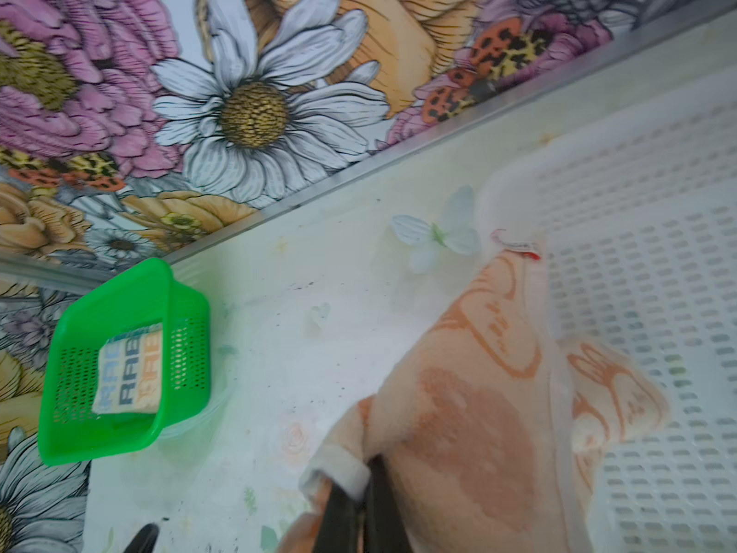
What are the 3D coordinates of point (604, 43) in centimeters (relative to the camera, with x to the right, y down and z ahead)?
(26.4, -24.4, 36.9)

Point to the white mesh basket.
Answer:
(693, 240)

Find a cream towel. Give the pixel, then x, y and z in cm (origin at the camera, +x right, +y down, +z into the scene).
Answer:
(131, 378), at (-42.5, 17.0, 53.7)

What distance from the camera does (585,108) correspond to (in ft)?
1.120

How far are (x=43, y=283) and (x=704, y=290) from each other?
41.37 inches

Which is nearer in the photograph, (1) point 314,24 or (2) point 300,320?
(1) point 314,24

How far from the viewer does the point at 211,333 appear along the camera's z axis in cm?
52.6

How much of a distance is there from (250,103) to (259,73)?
0.136 ft

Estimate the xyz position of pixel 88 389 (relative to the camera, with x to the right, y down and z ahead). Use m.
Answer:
(-0.563, 0.211, 0.599)

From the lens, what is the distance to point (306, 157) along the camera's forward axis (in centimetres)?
46.8

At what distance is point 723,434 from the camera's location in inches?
9.31

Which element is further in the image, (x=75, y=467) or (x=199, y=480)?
(x=75, y=467)

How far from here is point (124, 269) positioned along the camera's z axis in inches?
28.61

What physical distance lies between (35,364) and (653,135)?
1.000 m

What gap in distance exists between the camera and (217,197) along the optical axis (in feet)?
1.724

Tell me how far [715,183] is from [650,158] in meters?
0.080

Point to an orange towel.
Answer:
[477, 407]

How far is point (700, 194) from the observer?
0.280m

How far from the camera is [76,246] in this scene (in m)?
0.609

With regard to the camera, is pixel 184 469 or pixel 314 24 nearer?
pixel 314 24
